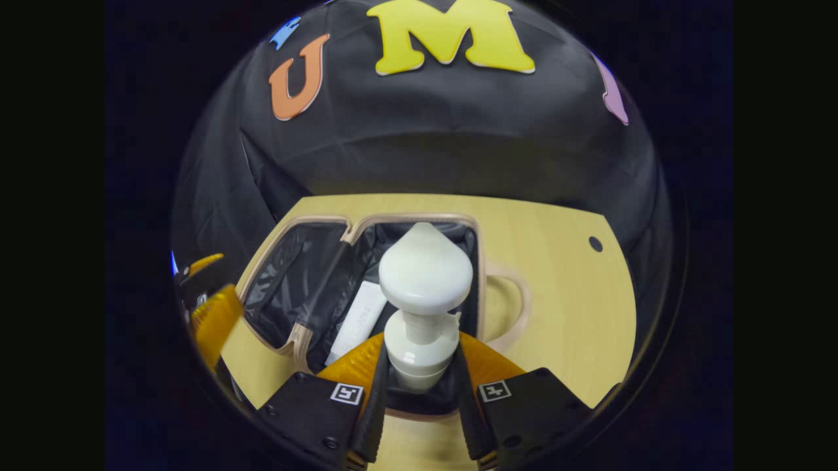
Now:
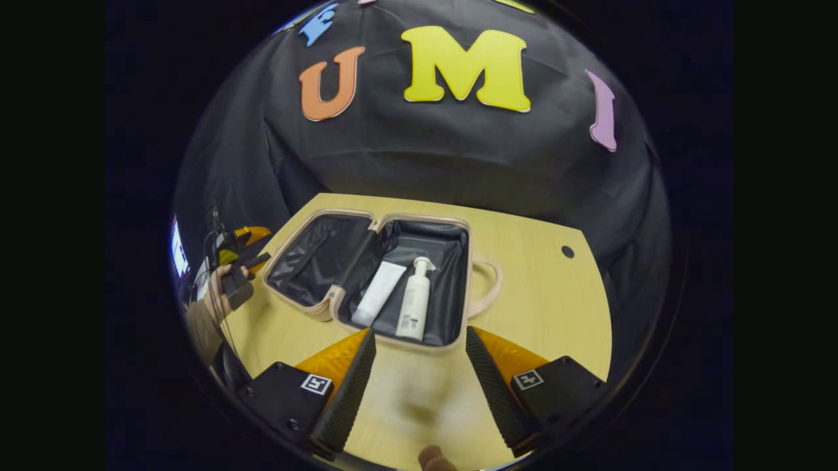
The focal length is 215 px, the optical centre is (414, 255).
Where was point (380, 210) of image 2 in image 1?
[360, 213]
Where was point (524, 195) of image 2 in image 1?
[538, 177]
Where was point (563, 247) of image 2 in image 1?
[590, 239]
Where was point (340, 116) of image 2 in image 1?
[310, 108]
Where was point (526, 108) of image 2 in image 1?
[530, 69]
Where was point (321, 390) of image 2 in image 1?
on the gripper
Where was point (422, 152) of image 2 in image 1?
[408, 135]
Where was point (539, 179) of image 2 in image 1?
[554, 156]
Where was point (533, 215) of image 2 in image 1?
[550, 201]
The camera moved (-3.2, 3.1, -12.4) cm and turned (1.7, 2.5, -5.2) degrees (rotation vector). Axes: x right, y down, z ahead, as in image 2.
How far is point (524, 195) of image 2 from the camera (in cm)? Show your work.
Match in image 1: (538, 177)
Lens distortion: too large to triangulate
Estimated depth ≈ 61.2 cm
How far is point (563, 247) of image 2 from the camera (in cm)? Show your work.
Match in image 1: (590, 239)
Lens distortion: too large to triangulate
Estimated depth ≈ 52.0 cm
